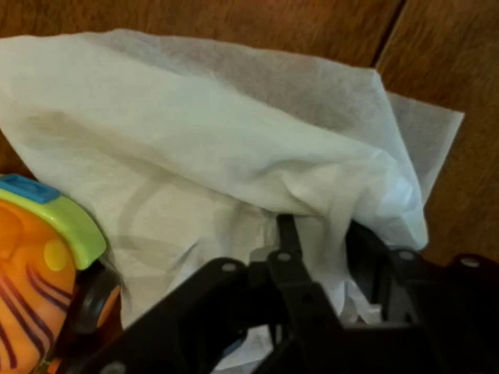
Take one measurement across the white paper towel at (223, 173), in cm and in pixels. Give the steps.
Real size: about 17.4 cm
Edge pixels: (42, 181), (442, 164)
Apparent size = sqrt((442 - 42)^2 + (181 - 164)^2) = 400 px
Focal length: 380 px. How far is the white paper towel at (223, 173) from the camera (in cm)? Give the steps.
Depth = focal length * real size / apparent size = 380 * 17.4 / 400 = 16.5 cm
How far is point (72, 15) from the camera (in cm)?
15.6
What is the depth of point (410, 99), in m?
0.155
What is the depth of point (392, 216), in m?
0.151
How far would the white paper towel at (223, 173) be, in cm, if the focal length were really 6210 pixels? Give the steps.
Depth = focal length * real size / apparent size = 6210 * 17.4 / 400 = 270.1 cm
